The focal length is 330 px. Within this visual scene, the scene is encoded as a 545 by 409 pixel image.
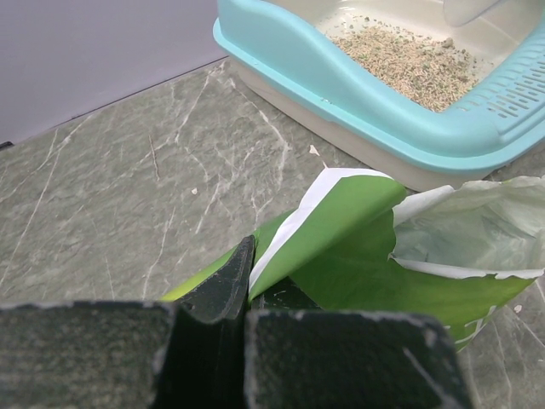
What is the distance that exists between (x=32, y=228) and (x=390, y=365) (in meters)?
0.591

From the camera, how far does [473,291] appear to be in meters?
0.162

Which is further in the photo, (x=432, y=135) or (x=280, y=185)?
(x=280, y=185)

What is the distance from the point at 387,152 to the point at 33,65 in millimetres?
581

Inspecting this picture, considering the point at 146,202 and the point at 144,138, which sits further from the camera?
the point at 144,138

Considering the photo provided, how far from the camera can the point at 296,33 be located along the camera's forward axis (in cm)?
36.7

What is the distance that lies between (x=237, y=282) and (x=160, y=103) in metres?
0.572

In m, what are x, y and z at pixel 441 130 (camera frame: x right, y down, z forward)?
(0.160, -0.071, 0.311)

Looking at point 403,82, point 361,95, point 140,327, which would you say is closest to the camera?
point 140,327

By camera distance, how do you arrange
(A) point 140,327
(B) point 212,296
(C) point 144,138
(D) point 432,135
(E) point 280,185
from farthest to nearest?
(C) point 144,138, (E) point 280,185, (D) point 432,135, (B) point 212,296, (A) point 140,327

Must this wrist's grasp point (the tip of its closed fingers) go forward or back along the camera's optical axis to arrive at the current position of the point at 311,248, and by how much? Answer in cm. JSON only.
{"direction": "back", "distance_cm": 4.8}

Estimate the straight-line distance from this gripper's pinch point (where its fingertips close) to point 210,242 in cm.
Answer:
28.5

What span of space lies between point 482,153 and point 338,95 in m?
0.154

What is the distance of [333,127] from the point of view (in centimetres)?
41.3

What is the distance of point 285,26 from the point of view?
37.4 centimetres

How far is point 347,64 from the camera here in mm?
347

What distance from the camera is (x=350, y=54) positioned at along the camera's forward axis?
0.546 meters

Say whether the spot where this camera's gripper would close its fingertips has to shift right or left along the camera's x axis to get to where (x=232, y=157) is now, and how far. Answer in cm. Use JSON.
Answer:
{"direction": "left", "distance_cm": 5.2}

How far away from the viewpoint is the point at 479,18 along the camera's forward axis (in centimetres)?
49.0

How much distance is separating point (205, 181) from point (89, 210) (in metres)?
0.180

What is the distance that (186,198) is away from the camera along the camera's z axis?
468mm

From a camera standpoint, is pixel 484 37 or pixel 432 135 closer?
pixel 432 135

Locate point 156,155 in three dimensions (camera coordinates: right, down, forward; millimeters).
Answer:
(-182, -81, 525)

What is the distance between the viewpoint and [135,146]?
1.788 feet

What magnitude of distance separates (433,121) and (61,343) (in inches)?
13.61

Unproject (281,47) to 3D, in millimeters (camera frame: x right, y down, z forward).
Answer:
(12, -190, 396)

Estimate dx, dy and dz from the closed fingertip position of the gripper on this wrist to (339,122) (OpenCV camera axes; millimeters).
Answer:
(82, -112, 223)
